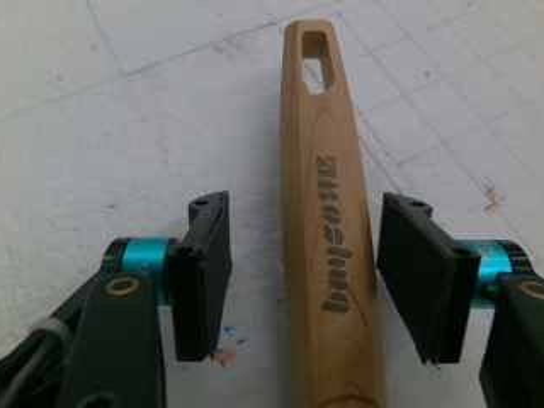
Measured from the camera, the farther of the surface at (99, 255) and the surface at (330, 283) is the surface at (99, 255).
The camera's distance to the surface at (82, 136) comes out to 128 mm.
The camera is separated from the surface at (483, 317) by 94 mm.
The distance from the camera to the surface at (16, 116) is 130 mm.
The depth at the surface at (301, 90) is 108 mm.
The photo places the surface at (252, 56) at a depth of 145 mm.
